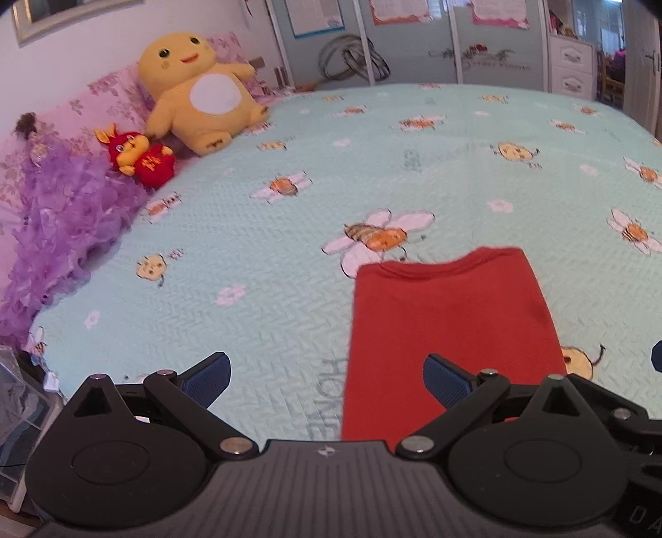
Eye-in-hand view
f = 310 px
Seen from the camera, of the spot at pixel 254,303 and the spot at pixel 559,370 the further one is the spot at pixel 254,303.
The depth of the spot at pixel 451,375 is 0.108m.
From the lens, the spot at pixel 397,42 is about 1.692m away.
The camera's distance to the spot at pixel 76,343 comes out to 0.471m.
